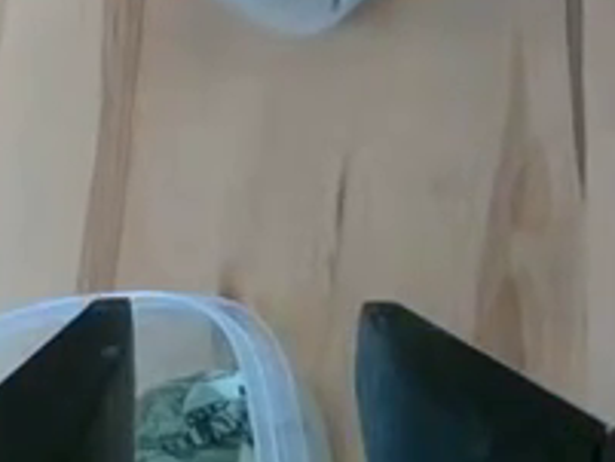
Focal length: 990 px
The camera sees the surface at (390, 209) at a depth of 24.1 centimetres.
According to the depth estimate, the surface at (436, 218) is 23.6 centimetres from the camera.
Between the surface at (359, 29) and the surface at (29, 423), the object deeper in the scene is the surface at (359, 29).
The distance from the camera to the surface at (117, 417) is 8.5 centimetres.
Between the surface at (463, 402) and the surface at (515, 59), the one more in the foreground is the surface at (463, 402).
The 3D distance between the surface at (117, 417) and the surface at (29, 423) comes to 1.1 centimetres.
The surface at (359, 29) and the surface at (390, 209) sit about 5.0 centimetres from each other.
